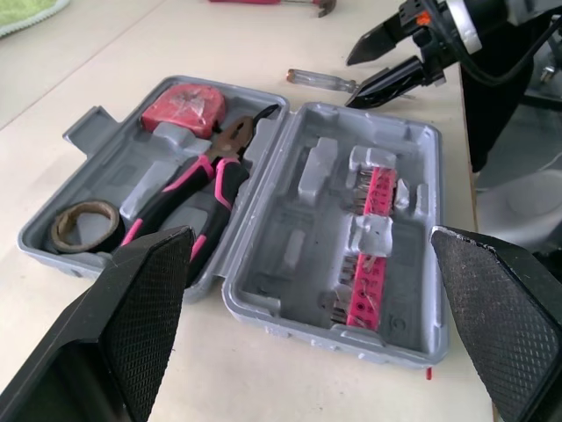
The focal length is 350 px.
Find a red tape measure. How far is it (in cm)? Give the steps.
Pixel: (183, 105)
Endpoints: (152, 104), (224, 114)
Span in pixels = √((224 − 152)² + (114 − 104)²) = 73 px
True span ≈ 6.1 cm
Depth = focal length × true span ÷ span in pixels = 350 × 6.1 ÷ 73 = 29.2 cm
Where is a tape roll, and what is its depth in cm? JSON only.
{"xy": [83, 224], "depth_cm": 22.5}
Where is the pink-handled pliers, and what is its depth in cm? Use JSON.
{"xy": [189, 188], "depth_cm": 24.3}
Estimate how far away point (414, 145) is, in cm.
28.9
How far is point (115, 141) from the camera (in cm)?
26.4
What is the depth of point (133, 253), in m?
0.076
